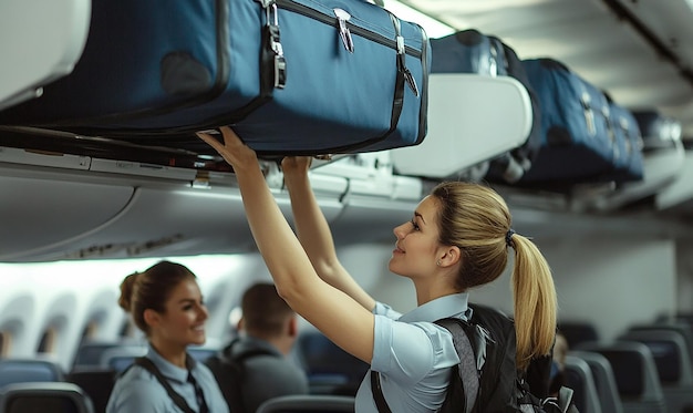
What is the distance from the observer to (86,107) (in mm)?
1987

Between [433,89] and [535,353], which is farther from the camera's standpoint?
[433,89]

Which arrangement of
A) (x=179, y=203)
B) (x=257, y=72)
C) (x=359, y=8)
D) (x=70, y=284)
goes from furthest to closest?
(x=70, y=284) → (x=179, y=203) → (x=359, y=8) → (x=257, y=72)

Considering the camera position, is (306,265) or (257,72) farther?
(306,265)

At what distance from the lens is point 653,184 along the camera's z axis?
7.23m

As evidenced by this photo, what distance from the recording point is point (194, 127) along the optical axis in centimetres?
212

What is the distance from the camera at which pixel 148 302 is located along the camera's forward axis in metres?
3.83

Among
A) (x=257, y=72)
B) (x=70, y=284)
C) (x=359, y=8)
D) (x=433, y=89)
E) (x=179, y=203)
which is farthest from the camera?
(x=70, y=284)

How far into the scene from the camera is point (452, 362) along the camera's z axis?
2.48 meters

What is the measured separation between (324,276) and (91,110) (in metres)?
1.31

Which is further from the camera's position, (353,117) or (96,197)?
(96,197)

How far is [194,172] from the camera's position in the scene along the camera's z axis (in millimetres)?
2990

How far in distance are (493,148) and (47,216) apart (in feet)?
6.10

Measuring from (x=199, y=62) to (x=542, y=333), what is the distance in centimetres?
133

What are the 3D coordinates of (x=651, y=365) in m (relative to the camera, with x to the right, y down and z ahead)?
(2.05, 1.07, 6.62)

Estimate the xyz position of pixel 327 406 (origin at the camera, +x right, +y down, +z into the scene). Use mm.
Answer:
(-65, 674, 3311)

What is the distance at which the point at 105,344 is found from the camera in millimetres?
8406

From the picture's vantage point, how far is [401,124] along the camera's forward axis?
2.52 meters

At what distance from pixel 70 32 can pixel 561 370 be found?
3574mm

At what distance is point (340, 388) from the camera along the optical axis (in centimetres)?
444

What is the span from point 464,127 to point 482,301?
526 cm

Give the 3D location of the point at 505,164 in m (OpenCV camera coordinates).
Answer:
(0.72, -0.19, 4.44)

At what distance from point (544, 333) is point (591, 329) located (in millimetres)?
7666
